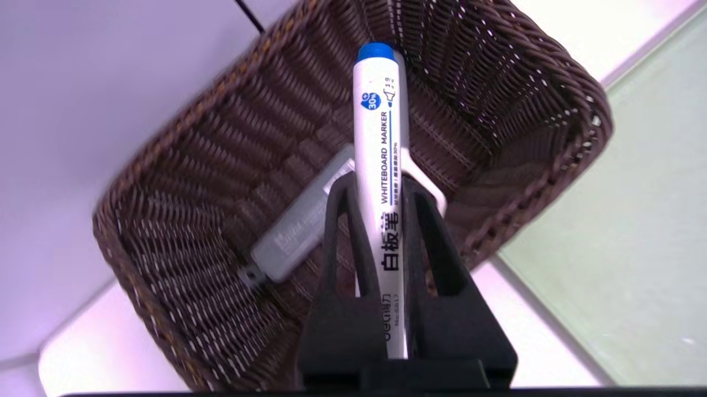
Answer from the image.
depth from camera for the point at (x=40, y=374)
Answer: 14.7 inches
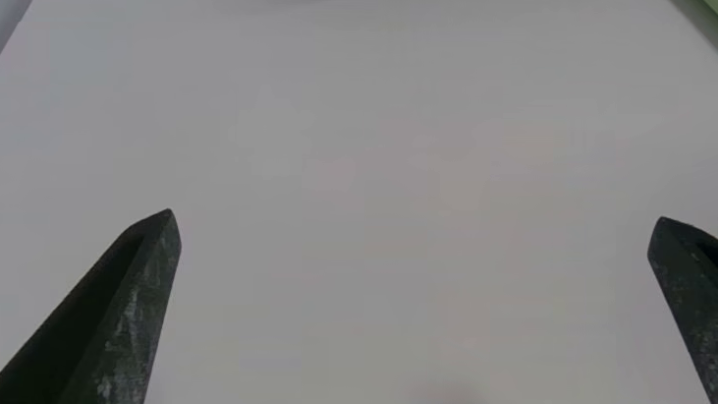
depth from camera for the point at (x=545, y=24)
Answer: 13.8 inches
